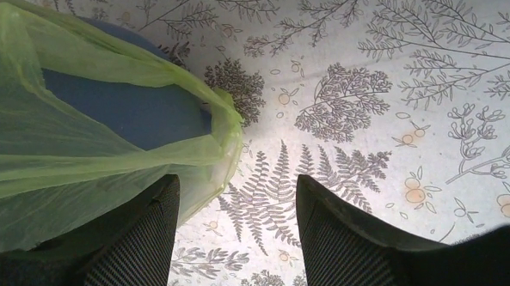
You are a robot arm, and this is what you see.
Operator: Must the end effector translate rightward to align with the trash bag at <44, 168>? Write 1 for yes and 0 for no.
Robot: 0
